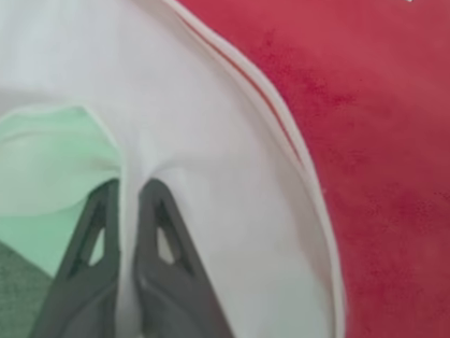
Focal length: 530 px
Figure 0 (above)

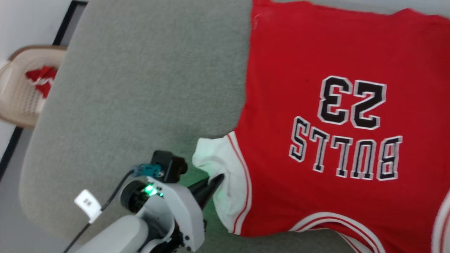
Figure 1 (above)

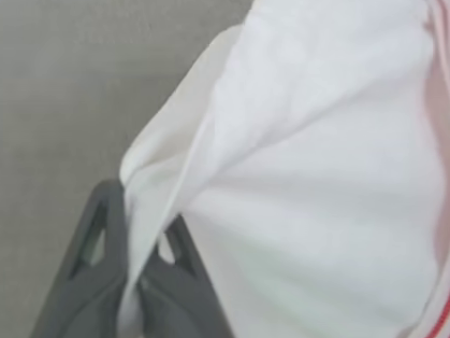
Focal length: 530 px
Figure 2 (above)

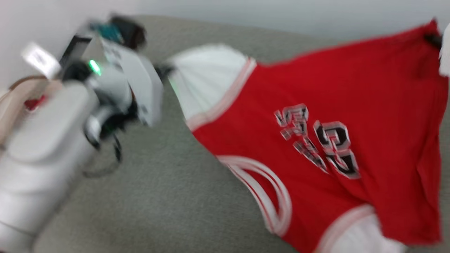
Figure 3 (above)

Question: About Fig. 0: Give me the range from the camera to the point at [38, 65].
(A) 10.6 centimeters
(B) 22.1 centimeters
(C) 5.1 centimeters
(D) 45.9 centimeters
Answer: (A) 10.6 centimeters

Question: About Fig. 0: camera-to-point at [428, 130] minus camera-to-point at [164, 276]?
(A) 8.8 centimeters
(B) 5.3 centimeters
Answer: (A) 8.8 centimeters

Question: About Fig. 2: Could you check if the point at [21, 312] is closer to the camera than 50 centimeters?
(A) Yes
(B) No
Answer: (A) Yes

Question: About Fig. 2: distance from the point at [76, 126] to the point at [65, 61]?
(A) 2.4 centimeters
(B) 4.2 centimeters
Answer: (B) 4.2 centimeters

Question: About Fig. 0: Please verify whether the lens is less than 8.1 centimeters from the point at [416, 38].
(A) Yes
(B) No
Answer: (B) No

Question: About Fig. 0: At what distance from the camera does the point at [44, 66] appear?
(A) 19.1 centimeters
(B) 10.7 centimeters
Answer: (B) 10.7 centimeters

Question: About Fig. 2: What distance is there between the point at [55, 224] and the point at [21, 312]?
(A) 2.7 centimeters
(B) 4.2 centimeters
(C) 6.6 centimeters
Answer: (B) 4.2 centimeters

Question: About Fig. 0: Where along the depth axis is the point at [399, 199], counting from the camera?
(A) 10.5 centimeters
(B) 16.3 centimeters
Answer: (B) 16.3 centimeters

